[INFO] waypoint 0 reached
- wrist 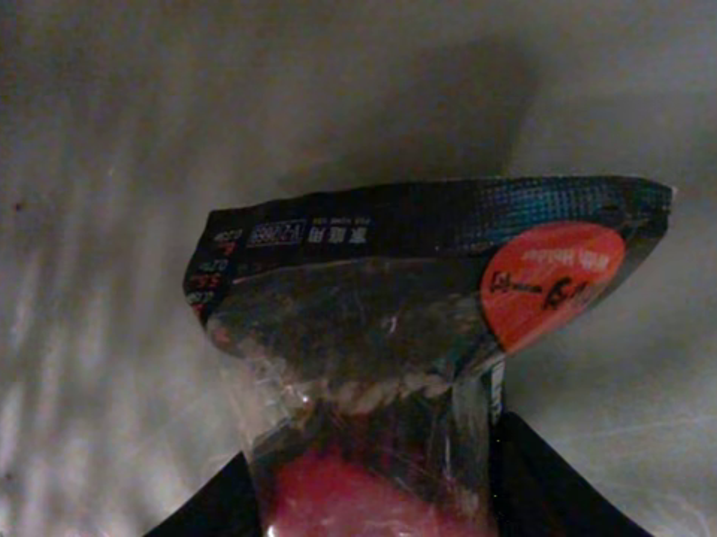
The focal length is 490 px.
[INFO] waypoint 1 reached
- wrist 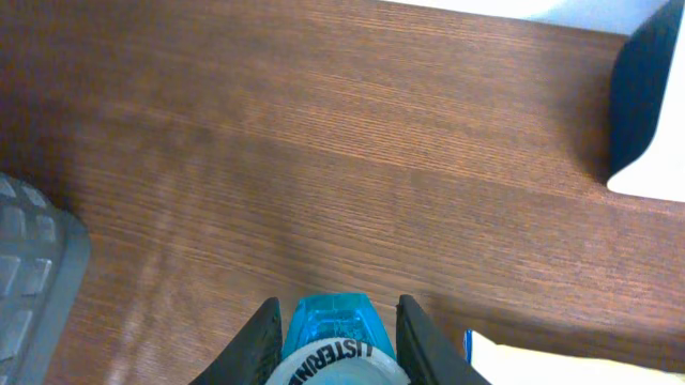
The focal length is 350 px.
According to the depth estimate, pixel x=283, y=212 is 264 millimetres from the camera.
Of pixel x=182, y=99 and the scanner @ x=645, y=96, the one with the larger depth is pixel x=182, y=99.
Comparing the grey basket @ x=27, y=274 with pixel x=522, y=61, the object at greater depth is pixel x=522, y=61.
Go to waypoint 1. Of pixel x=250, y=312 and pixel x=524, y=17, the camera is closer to pixel x=250, y=312.
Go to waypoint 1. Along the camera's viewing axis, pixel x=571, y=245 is 246 millimetres out.
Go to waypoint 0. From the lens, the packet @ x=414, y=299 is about 67 millimetres away.
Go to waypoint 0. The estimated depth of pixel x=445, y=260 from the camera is 67 millimetres.
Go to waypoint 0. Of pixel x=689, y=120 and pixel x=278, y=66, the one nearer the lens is pixel x=689, y=120.
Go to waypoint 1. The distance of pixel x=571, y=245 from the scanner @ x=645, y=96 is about 106 millimetres.
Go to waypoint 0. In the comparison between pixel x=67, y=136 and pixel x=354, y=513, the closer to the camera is pixel x=354, y=513.
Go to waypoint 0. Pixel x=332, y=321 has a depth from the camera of 70 millimetres.
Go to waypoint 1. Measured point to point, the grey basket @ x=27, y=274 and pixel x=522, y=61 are 376 millimetres apart.
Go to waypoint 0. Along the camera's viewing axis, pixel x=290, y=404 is 69 millimetres out.
